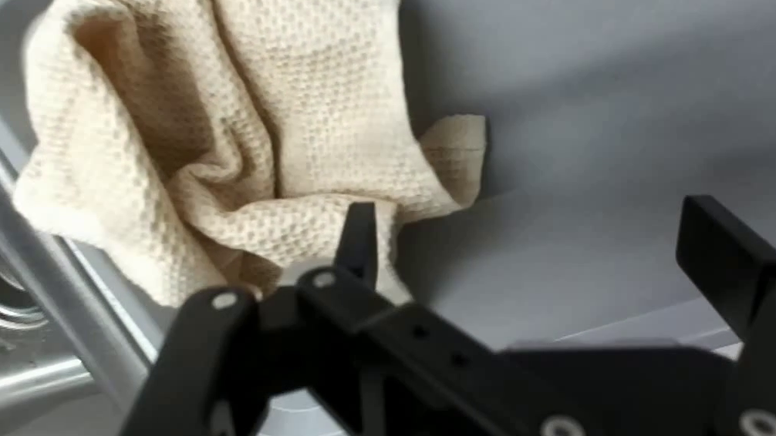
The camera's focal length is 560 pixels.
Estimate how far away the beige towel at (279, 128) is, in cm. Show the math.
Actual span ≈ 19.0 cm
Endpoints: (29, 108), (484, 146)
Apparent span = √((484 − 29)² + (146 − 108)²) = 457 px
Distance = focal length × actual span / apparent span = 560 × 19.0 / 457 = 23.3 cm
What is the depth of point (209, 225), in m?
0.226
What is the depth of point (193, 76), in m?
0.251
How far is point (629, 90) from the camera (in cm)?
25.4
